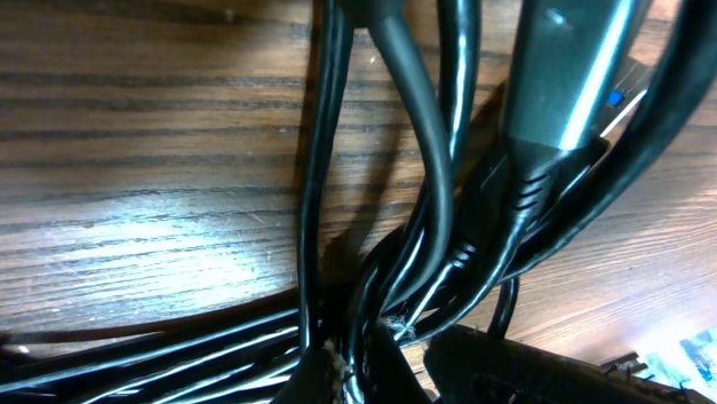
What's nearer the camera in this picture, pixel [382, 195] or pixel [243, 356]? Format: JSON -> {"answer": "pixel [382, 195]"}
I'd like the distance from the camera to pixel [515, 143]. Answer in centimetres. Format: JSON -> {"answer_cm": 6.2}
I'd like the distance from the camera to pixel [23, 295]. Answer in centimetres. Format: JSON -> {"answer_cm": 6.8}
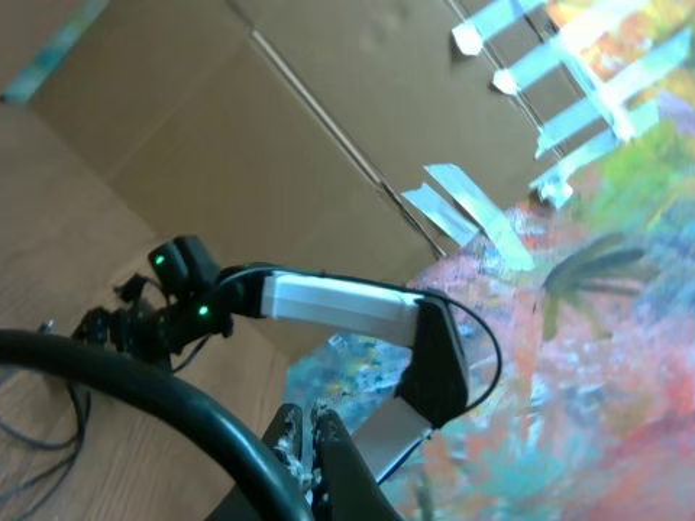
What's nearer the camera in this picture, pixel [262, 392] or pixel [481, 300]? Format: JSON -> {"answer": "pixel [262, 392]"}
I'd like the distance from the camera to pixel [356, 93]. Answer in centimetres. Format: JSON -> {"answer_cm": 92.0}
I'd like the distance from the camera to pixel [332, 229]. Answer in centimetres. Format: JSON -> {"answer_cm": 102.1}
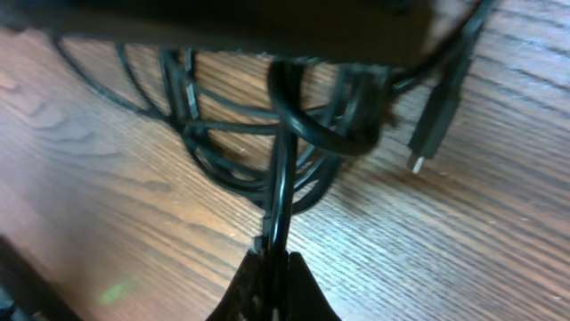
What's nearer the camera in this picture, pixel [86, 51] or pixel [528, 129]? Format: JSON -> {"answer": "pixel [528, 129]"}
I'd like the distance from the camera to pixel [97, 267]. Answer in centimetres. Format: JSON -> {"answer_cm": 24.9}
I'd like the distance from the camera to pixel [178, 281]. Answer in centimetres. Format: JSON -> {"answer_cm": 19.8}
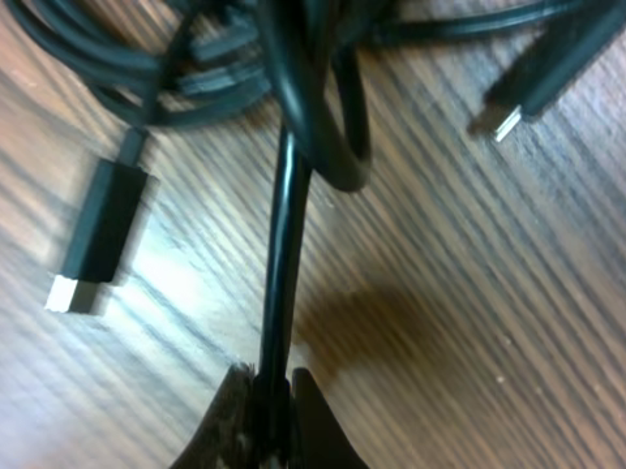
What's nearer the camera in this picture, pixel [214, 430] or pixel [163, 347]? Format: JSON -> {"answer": "pixel [214, 430]"}
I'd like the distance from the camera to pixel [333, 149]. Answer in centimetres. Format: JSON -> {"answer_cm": 6.7}
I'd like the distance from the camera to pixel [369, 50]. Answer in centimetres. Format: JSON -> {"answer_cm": 9.4}
